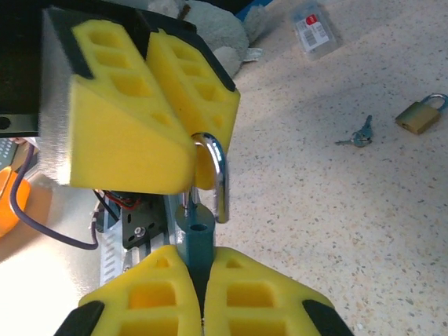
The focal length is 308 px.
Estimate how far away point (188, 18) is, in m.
0.441
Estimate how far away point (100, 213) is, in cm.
49.9
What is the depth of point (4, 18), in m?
0.106
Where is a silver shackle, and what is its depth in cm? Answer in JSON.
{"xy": [216, 175], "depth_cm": 8.6}
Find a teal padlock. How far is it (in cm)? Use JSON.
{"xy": [197, 239], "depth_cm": 8.0}
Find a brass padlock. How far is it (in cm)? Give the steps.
Position in the image: (418, 114)
Edge pixels: (416, 102), (433, 123)
Size in pixels = √((433 − 416)² + (123 − 102)²) = 27 px
Physical size ≈ 2.4 cm
Distance = focal length × physical size ÷ size in pixels = 308 × 2.4 ÷ 27 = 27.4 cm
